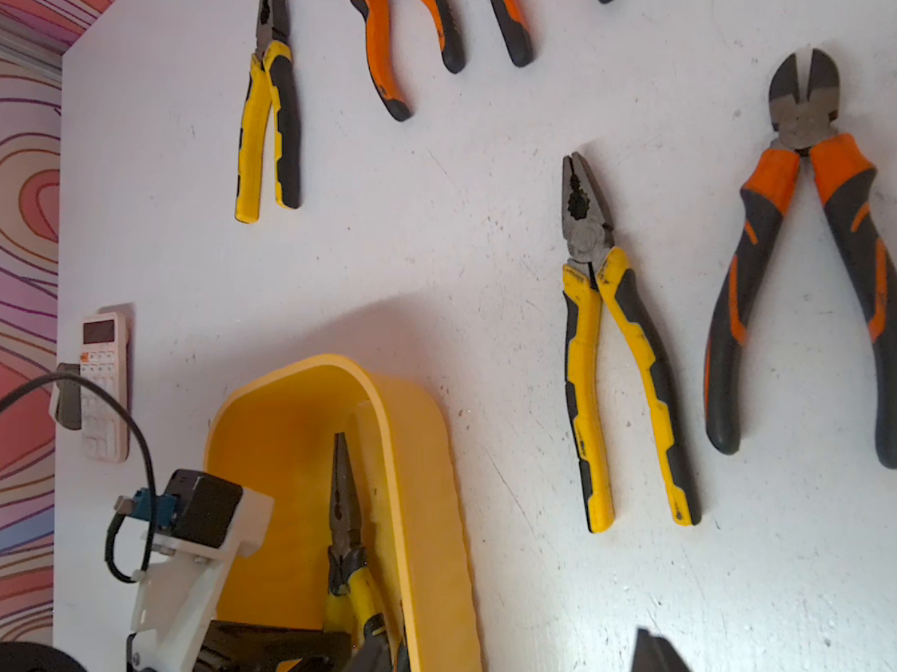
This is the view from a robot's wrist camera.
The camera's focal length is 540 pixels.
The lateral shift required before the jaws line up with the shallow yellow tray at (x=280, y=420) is 17 cm left.
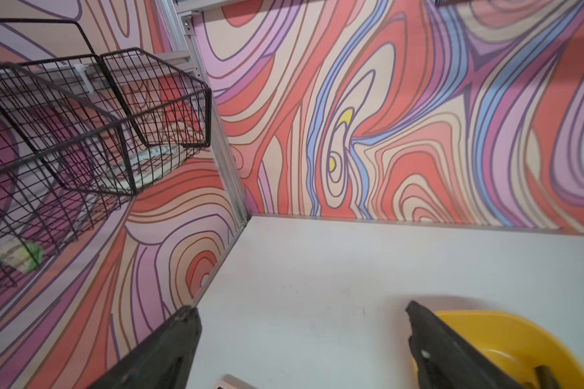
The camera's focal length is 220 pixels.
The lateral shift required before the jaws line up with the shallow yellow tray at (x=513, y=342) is 28 cm right.
